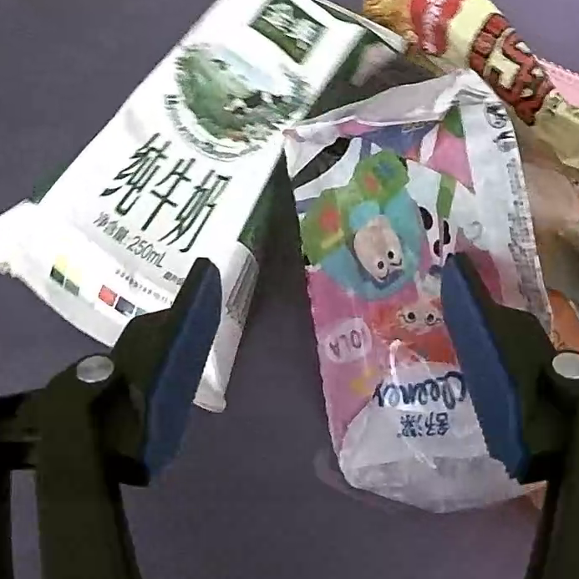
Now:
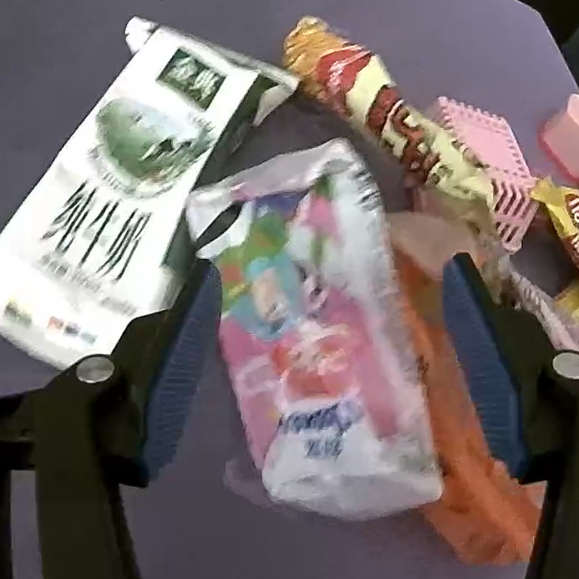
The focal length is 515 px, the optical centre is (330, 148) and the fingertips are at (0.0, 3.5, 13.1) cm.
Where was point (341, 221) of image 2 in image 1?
[474, 161]
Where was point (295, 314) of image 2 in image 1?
[413, 267]
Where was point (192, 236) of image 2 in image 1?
[289, 175]
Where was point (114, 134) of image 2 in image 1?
[195, 81]
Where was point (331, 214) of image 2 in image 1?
[462, 153]
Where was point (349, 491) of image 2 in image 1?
[446, 476]
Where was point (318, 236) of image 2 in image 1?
[446, 178]
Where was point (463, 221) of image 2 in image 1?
[562, 169]
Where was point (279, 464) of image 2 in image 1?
[363, 444]
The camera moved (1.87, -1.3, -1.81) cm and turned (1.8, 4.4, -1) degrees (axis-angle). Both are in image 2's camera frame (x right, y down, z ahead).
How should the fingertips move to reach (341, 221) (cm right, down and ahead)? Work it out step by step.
Match in image 1: (474, 161)
Lens distortion: small
Without the rotation = (474, 161) rotated by (-1.8, -4.4, 1) degrees = (432, 179)
Disparity in x = 432 − 341 = 91 px
Pixels from centre = 432 − 330 = 102 px
Depth = (focal length × move right − pixels from centre × move ahead) ÷ disparity = (515 × 1.87 − 102 × (-1.81)) ÷ 91 = (963.05 − (-184.62)) ÷ 91 = 1147.67 ÷ 91 = 12.6 cm
Right of the camera = (x − centre x) × depth ÷ focal length = (341 − 330) × 12.6 ÷ 515 = 0.3 cm
Down from the camera = (y − centre y) × depth ÷ focal length = (221 − 148) × 12.6 ÷ 515 = 1.8 cm
Offset = (right, down, depth) − fingertips = (0.3, 1.8, 12.6) − (0.0, 3.5, 13.1) = (0.3, -1.7, -0.5) cm
If I closed now, would that point be between the fingertips? maybe
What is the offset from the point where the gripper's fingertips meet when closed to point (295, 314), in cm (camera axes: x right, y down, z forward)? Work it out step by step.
Match in image 1: (413, 267)
Lens distortion: small
Without the rotation = (413, 267) rotated by (-1.8, -4.4, 1) degrees = (371, 284)
Disparity in x = 371 − 295 = 76 px
Pixels from centre = 371 − 330 = 41 px
Depth = (focal length × move right − pixels from centre × move ahead) ÷ disparity = (515 × 1.87 − 41 × (-1.81)) ÷ 76 = (963.05 − (-74.21)) ÷ 76 = 1037.26 ÷ 76 = 13.6 cm
Right of the camera ≈ -1.0 cm
Down from the camera ≈ 4.6 cm
Offset = (right, down, depth) − fingertips = (-1.0, 4.6, 13.6) − (0.0, 3.5, 13.1) = (-1.0, 1.1, 0.5) cm
If I closed now, would that point be between the fingertips? maybe
